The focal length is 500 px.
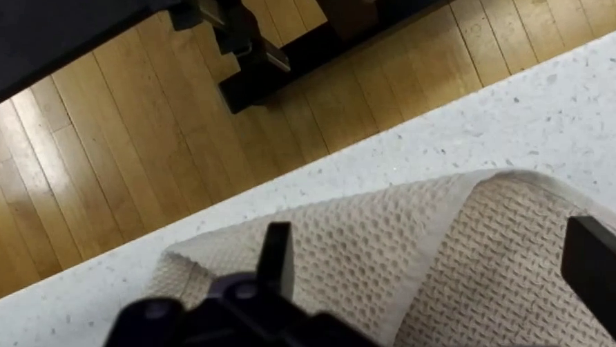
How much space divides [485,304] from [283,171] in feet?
3.00

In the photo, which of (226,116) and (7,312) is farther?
(226,116)

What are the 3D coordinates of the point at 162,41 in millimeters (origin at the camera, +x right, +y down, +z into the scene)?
(-326, -296, 1162)

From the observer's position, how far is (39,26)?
32.2cm

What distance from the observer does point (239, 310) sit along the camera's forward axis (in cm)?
10.7

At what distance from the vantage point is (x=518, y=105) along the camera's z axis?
0.21m

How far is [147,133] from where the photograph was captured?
3.878 feet

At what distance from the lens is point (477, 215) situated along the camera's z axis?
21.6cm

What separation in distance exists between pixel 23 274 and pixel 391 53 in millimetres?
1018

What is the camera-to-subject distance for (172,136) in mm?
1170

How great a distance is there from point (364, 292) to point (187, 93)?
1.02 metres

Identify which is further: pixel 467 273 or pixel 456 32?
pixel 456 32

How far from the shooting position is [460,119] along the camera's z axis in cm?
21.7

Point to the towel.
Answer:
(502, 271)

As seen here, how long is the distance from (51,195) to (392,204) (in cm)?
121.5

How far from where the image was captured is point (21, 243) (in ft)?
4.12

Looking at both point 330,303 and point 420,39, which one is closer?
point 330,303

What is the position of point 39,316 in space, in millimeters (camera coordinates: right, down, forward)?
(-135, 72, 260)
